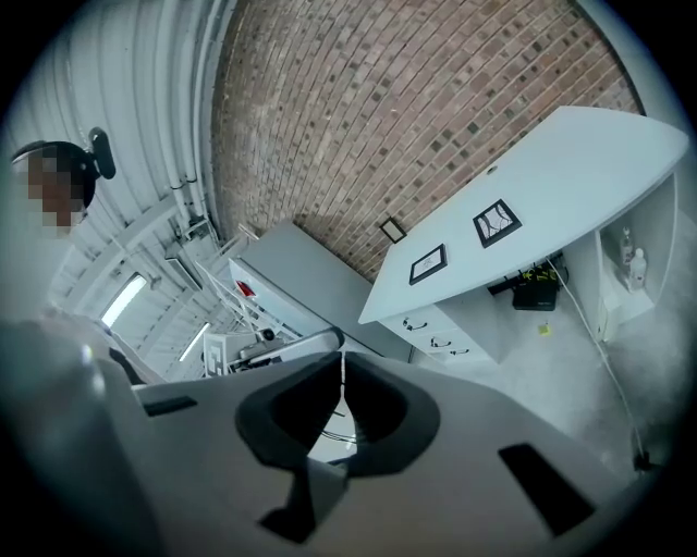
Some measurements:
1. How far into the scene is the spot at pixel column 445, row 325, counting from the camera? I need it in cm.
Roughly 59 cm
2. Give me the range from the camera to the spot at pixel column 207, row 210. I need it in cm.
Roughly 177 cm
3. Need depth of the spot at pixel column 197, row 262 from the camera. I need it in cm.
Roughly 125 cm
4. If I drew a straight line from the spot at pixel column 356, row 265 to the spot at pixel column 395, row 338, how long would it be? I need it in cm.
Roughly 70 cm
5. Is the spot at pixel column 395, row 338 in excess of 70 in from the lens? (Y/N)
N
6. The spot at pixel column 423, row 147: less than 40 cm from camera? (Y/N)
N
